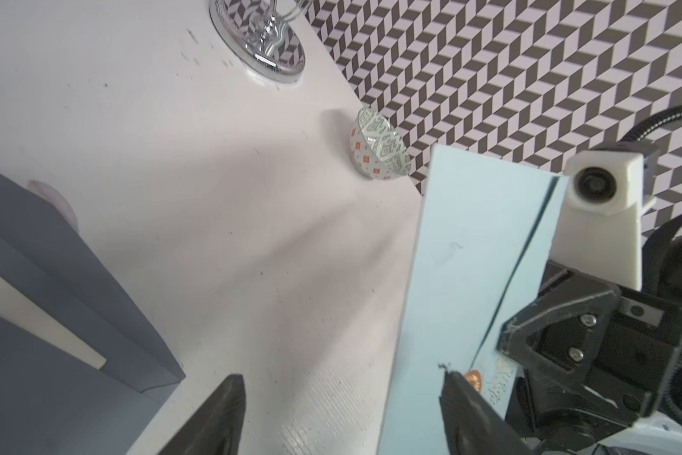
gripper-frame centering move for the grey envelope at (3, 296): left by 187 mm; down by 25 mm
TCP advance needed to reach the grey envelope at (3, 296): 65 mm
